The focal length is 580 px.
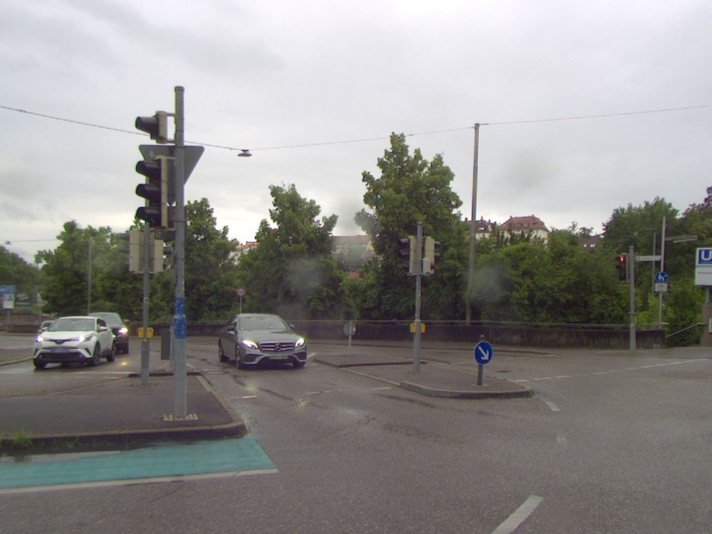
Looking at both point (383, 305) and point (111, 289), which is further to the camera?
point (111, 289)

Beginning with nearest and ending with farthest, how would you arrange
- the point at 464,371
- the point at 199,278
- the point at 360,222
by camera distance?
the point at 464,371
the point at 360,222
the point at 199,278

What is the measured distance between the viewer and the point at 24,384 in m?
10.9

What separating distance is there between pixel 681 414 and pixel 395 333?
2020 cm

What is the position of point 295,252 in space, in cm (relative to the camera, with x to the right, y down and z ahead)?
(-374, -82, 3543)

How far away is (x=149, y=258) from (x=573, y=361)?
10.6m

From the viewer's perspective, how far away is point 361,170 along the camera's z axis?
30.5 m

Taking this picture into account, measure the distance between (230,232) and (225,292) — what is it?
14.0 feet

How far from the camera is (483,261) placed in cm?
2436

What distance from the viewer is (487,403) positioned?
8.74 meters

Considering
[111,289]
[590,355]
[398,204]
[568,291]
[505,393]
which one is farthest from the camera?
[111,289]

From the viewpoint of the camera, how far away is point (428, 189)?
30.1 m

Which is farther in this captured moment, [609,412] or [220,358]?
[220,358]

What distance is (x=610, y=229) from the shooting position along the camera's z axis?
7580cm

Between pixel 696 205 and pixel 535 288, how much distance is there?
66.0m

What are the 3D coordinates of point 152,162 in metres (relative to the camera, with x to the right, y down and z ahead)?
(-2.45, -1.21, 6.89)

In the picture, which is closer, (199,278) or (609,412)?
(609,412)

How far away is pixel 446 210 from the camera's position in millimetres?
28416

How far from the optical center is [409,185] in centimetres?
2997

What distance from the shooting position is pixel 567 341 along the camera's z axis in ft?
72.1

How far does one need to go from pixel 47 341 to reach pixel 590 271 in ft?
63.7

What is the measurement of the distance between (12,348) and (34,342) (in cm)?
817

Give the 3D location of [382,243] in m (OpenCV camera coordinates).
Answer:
(1.38, -1.18, 31.57)
